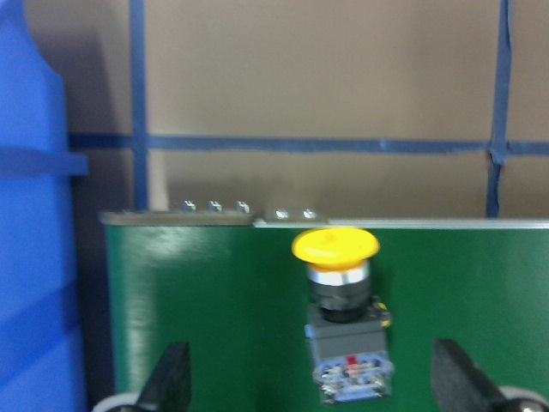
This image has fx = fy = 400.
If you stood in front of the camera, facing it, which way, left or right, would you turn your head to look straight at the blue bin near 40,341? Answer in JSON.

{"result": "right"}

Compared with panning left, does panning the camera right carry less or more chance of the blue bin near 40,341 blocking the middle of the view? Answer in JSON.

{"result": "less"}

